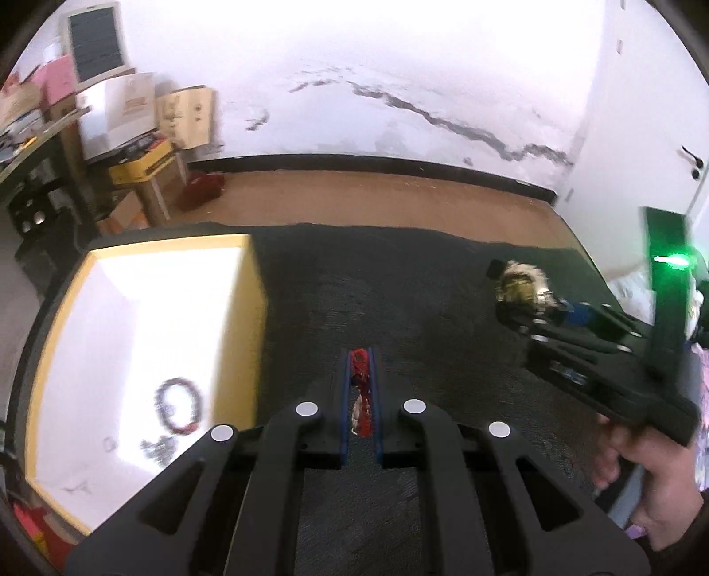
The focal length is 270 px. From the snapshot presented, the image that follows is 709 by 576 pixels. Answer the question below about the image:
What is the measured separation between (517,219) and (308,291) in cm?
145.8

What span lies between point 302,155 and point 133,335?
1.377 metres

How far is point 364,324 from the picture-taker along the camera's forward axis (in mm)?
323

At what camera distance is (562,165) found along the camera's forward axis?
1.314 metres

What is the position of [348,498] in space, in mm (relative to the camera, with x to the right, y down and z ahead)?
(-6, 195, 196)

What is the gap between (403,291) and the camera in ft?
1.175

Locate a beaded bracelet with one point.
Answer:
(177, 410)

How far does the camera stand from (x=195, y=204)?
1.204 meters

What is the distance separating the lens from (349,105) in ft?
3.870

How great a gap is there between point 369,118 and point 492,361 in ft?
4.476

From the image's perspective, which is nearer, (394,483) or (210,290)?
(394,483)

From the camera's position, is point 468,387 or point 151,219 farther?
point 151,219

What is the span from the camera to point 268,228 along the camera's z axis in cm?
42.6

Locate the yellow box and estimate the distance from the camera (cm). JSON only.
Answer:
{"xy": [239, 355], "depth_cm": 21.7}

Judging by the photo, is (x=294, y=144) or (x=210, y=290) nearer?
(x=210, y=290)

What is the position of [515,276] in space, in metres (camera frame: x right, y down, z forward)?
(0.121, -0.008, 0.181)

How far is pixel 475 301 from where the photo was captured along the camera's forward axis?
355 mm

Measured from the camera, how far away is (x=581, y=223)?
1.258m

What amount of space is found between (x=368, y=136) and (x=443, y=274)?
4.053 feet

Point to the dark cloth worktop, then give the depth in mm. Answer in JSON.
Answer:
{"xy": [399, 288], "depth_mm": 360}

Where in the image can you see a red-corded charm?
[360,399]
